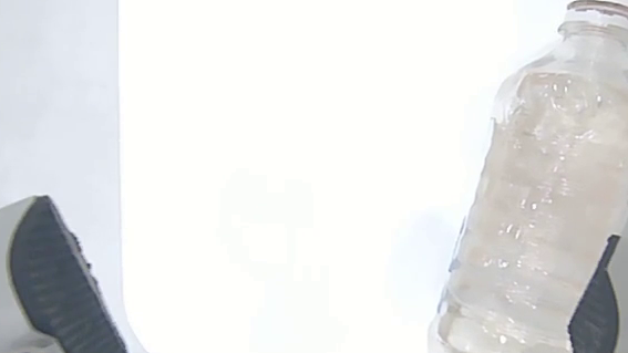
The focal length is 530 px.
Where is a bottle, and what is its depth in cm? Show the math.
Pixel: (574, 118)
Edges: (484, 164), (626, 213)
Size in pixels = sqrt((626 - 484)**2 + (213 - 164)**2) = 150 px
Real size ~ 5.7 cm
Depth = focal length * real size / size in pixels = 530 * 5.7 / 150 = 20.1 cm
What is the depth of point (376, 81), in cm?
28.1
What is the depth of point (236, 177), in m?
0.31
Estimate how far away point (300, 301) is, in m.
0.31
